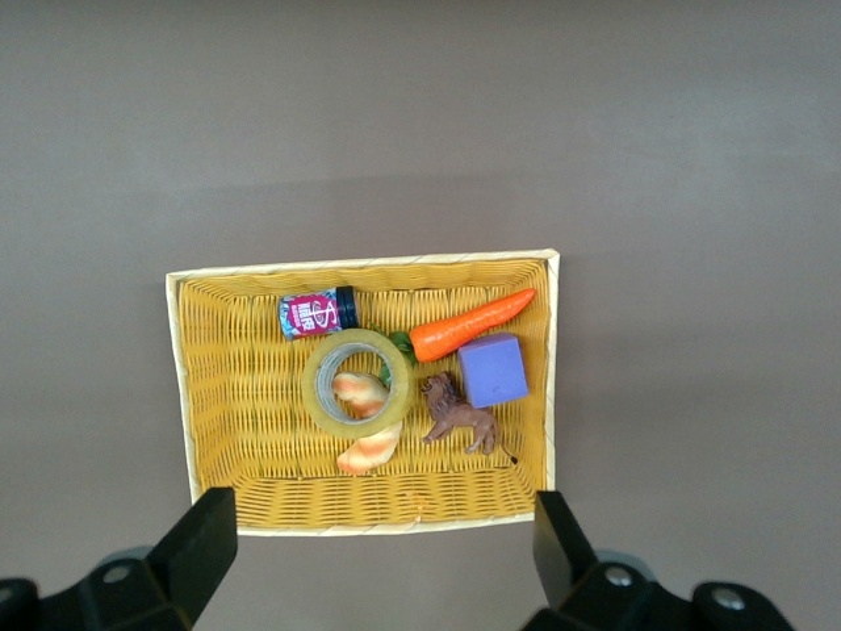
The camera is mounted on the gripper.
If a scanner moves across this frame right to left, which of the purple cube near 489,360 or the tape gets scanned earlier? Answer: The purple cube
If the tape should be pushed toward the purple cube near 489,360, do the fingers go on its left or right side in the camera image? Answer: Left
